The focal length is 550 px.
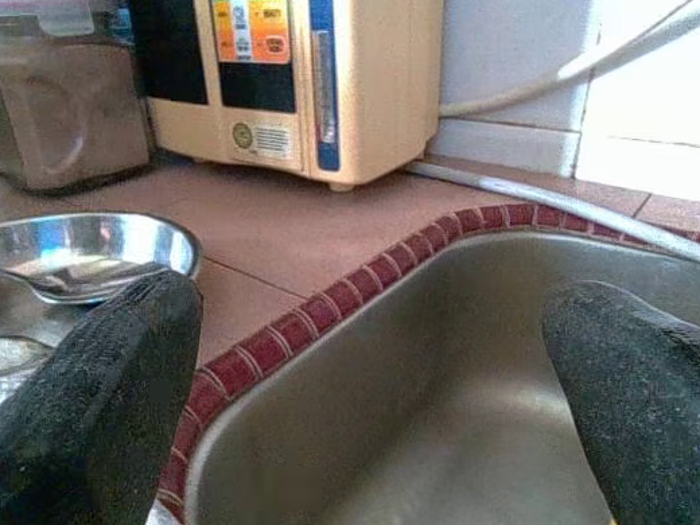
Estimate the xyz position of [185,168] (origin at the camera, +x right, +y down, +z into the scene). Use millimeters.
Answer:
(-147, -83, 466)

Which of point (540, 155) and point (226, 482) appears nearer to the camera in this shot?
point (226, 482)

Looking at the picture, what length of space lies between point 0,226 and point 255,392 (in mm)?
178

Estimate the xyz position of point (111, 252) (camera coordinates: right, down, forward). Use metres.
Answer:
(-0.133, -0.006, 0.287)

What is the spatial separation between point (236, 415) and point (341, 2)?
0.243 m

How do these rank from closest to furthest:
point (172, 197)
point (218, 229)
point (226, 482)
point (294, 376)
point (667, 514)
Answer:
point (667, 514) → point (226, 482) → point (294, 376) → point (218, 229) → point (172, 197)

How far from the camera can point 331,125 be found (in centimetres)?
35.3

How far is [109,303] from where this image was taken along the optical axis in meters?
0.080

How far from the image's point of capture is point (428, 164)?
0.438 meters

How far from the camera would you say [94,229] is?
29.5 cm

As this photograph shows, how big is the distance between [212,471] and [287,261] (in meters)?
0.135

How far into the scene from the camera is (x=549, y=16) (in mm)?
406

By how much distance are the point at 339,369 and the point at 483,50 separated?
0.302 metres

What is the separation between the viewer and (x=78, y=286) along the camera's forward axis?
0.875ft

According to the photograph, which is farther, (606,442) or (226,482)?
(226,482)

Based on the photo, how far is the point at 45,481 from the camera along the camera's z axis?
0.053m

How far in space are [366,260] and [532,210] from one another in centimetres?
14.0

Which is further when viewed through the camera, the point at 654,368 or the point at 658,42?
the point at 658,42

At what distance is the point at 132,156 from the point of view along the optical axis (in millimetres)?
443

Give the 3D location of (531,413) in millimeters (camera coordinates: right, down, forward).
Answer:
(132, 111, 393)

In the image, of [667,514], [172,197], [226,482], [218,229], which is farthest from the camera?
[172,197]

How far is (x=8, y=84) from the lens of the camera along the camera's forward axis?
0.367m
